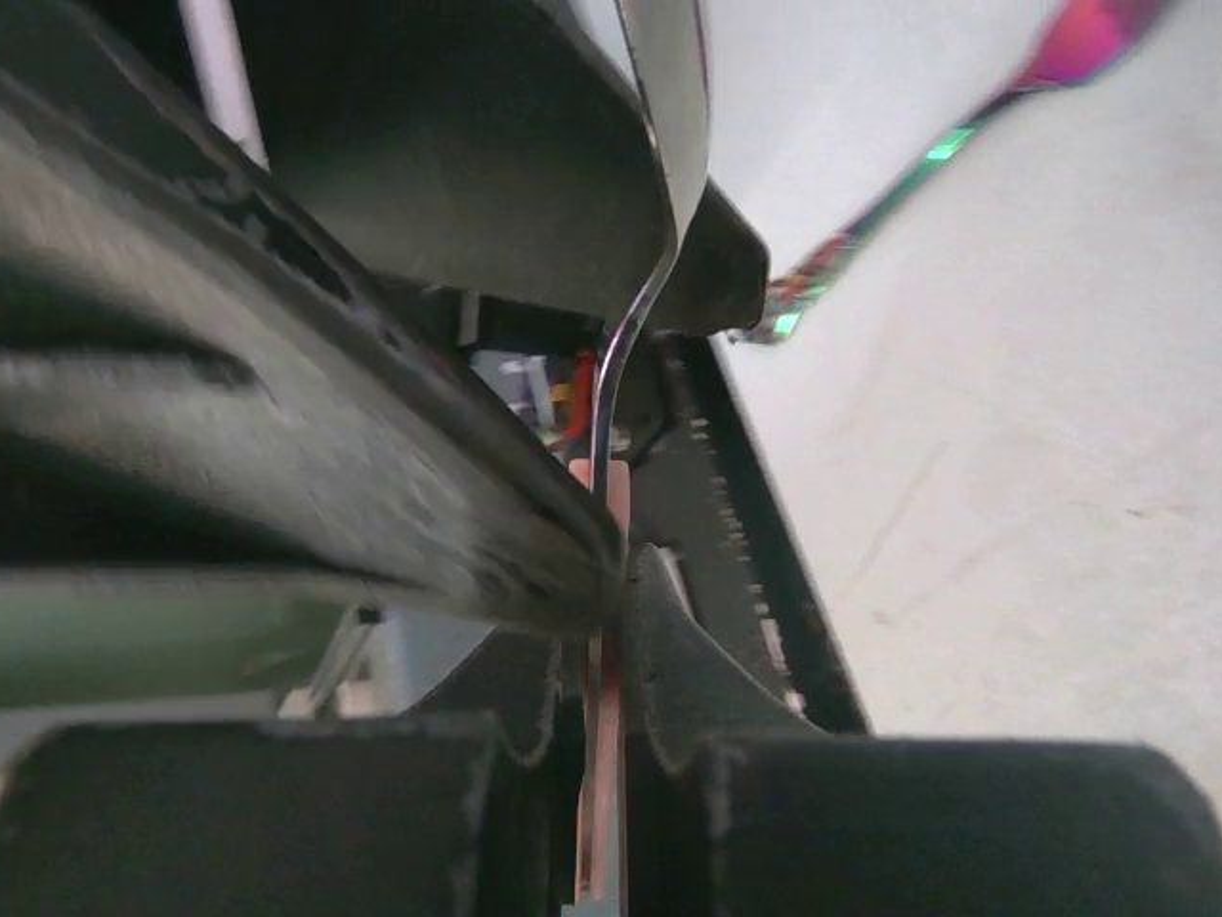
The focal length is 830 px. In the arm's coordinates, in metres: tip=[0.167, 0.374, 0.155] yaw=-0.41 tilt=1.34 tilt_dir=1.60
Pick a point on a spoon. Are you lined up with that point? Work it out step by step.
Spoon: pixel (1096, 46)
Going straight down, the gripper lands at: (1076, 569)
Error right in the picture ≈ 0.026 m
Error up in the picture ≈ 0.136 m
Picture right, in the arm's axes = (cos(yaw), sin(yaw)) = (cos(-0.41), sin(-0.41)) = (0.917, -0.399)
Picture up, in the arm's axes = (-sin(yaw), cos(yaw)) = (0.399, 0.917)
Move = error right × picture right + error up × picture up = 0.026 × (0.917, -0.399) + 0.136 × (0.399, 0.917) = (0.078, 0.114) m
Target = tip + move = (0.167, 0.374) + (0.078, 0.114) = (0.245, 0.488) m
Length of the move = √(0.078² + 0.114²) = 0.138 m
Lined up (within 0.02 m)? 0.138 ≥ 0.02, so no
